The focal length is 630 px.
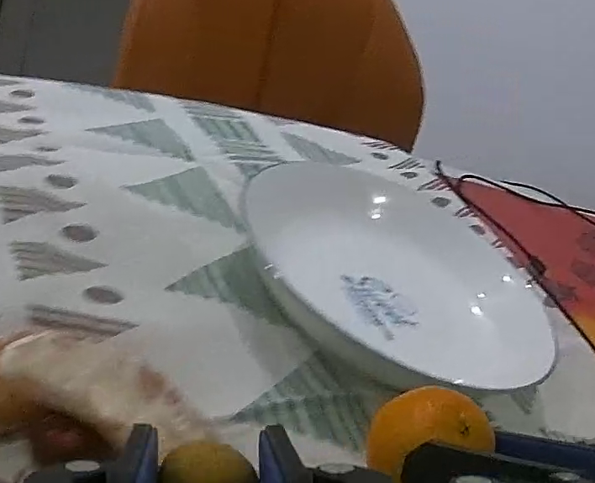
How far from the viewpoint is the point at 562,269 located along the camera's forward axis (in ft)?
1.937

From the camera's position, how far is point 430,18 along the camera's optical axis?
4.351ft

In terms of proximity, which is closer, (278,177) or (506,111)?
(278,177)

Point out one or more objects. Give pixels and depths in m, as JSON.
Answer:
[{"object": "white plate", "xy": [400, 278], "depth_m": 0.404}, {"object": "orange chair", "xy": [270, 26], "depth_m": 0.803}]

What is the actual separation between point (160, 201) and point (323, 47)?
1.807 feet

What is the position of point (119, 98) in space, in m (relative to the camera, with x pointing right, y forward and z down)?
(-0.141, 0.485, -0.118)

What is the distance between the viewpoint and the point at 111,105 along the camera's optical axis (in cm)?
46.5

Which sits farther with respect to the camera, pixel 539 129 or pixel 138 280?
pixel 539 129

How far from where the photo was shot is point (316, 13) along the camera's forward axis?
0.827m

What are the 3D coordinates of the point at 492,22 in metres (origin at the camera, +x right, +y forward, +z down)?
(0.404, 1.176, -0.445)

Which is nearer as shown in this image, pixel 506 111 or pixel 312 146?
pixel 312 146

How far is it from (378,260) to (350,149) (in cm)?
20.5

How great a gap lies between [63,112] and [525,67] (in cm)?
94.5

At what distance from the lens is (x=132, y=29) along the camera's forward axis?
0.624 meters

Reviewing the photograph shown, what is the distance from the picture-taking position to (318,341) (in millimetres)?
300

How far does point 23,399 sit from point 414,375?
0.544 feet

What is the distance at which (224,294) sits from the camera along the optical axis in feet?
1.041

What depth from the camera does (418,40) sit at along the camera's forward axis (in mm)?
1355
